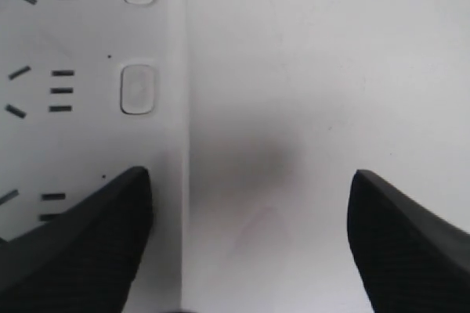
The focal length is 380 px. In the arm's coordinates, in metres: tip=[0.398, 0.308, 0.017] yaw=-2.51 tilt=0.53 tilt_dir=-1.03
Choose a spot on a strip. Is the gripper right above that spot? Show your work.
Strip: at (25, 70)
Going straight down, the gripper lands at: (242, 206)
Offset right in the image ≈ -0.076 m
Offset up in the image ≈ 0.046 m
Image right, in the arm's axes = (cos(yaw), sin(yaw)) = (cos(-2.51), sin(-2.51)) = (-0.807, -0.590)
Image up, in the arm's axes = (-sin(yaw), cos(yaw)) = (0.590, -0.807)
Move = offset right × image right + offset up × image up = -0.076 × (-0.807, -0.590) + 0.046 × (0.590, -0.807) = (0.088, 0.008) m
Target = tip + move = (0.398, 0.308) + (0.088, 0.008) = (0.486, 0.316) m
Distance to move = √(0.088² + 0.008²) = 0.088 m
Lined up (within 0.02 m)? 0.088 ≥ 0.02, so no
